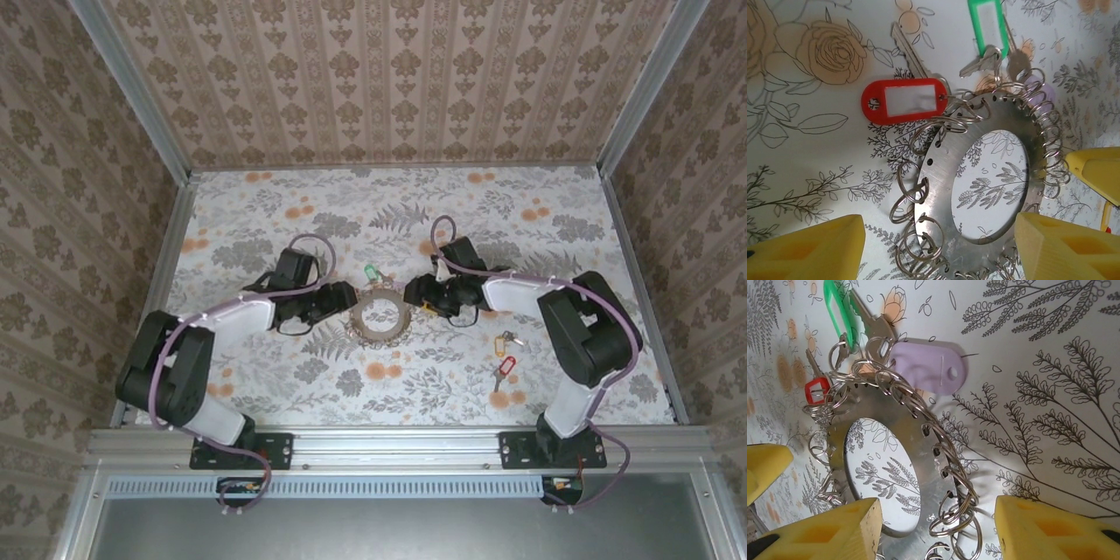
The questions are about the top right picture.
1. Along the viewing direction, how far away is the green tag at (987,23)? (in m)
0.147
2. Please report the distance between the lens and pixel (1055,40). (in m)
0.199
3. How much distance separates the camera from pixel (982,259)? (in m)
0.174
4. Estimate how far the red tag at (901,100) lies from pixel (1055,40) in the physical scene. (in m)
0.164
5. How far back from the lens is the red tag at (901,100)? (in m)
0.116
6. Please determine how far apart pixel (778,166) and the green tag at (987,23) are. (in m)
0.142
